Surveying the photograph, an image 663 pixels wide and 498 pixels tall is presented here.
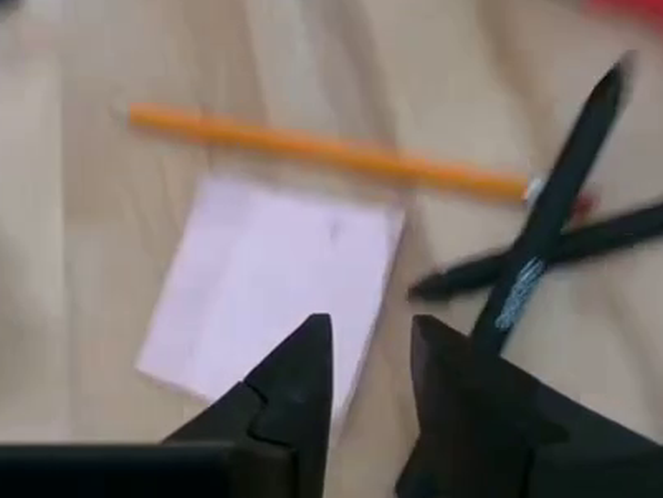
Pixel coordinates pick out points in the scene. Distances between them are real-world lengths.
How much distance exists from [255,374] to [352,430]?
9.5 centimetres

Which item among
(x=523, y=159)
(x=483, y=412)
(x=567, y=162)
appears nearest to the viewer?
(x=483, y=412)

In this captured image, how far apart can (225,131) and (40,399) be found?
0.121m

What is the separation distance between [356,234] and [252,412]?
0.117 metres

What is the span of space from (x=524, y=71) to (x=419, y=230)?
2.59 inches

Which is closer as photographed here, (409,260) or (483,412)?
(483,412)

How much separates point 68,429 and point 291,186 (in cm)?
11.8

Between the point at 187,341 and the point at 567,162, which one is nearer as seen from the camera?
the point at 567,162

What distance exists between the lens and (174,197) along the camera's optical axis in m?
0.205

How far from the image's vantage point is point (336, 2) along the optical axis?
212 millimetres

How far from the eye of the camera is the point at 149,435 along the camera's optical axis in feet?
0.588

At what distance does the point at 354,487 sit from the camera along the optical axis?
15.8 cm

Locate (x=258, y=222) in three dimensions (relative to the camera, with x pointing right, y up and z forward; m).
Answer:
(-0.026, 0.009, 0.189)

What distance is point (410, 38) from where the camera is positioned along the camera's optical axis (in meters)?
0.198

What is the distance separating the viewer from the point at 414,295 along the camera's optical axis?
0.538 feet

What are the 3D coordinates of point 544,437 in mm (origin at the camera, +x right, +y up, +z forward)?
(24, -21, 60)

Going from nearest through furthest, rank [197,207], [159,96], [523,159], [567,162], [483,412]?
[483,412] < [567,162] < [523,159] < [197,207] < [159,96]

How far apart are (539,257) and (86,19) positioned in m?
0.231

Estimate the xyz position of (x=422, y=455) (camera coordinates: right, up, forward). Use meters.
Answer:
(0.025, -0.057, 0.149)

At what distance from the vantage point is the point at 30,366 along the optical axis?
0.201 m

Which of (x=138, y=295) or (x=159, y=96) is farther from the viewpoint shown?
(x=159, y=96)

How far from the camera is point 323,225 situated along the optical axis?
18.2cm

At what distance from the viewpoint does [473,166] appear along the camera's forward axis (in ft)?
0.579
